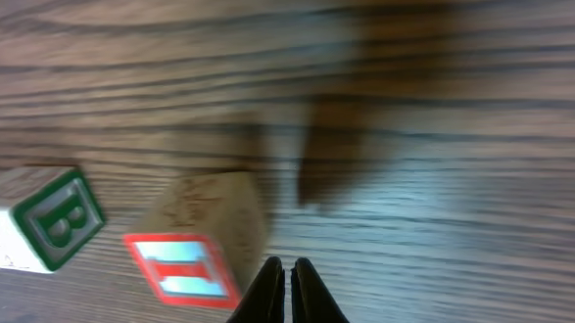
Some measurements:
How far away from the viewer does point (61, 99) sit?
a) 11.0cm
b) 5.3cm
a
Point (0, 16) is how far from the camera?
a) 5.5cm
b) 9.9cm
b
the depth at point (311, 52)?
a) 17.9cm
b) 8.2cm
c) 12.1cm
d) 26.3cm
b
